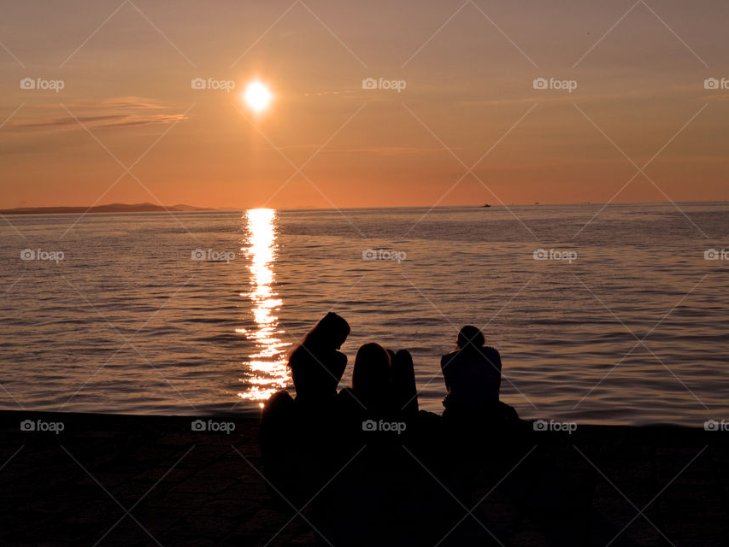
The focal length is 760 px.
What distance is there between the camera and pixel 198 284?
32.9 m

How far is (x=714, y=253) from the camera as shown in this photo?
4199cm

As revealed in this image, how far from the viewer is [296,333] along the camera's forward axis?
1949 centimetres

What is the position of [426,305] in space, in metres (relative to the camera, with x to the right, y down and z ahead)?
(1.96, 1.01, 23.82)

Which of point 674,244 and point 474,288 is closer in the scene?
point 474,288

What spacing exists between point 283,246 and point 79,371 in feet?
169

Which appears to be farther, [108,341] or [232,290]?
[232,290]

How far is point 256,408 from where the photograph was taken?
38.0 ft

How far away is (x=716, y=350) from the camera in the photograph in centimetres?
1585

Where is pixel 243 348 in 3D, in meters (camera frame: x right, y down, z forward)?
(-2.71, 1.68, 17.06)

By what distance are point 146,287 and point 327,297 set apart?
8.63 meters

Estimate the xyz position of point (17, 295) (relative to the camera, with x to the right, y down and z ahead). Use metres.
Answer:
(-13.25, 0.83, 28.96)

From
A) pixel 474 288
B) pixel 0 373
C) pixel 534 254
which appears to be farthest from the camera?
pixel 534 254

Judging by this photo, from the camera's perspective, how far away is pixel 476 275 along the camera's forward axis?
34.1m

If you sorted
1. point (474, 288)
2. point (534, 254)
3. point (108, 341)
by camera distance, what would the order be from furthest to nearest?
point (534, 254), point (474, 288), point (108, 341)

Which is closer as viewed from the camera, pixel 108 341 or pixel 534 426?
pixel 534 426

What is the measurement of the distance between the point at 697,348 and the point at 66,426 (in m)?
13.3

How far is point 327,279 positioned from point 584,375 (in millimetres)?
20656

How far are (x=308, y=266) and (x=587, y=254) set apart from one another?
57.5ft

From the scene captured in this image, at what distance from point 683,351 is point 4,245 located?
66.2m

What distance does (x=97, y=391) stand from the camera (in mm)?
13097

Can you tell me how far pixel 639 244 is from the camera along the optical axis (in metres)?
52.7

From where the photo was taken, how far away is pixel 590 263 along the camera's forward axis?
39.7 metres
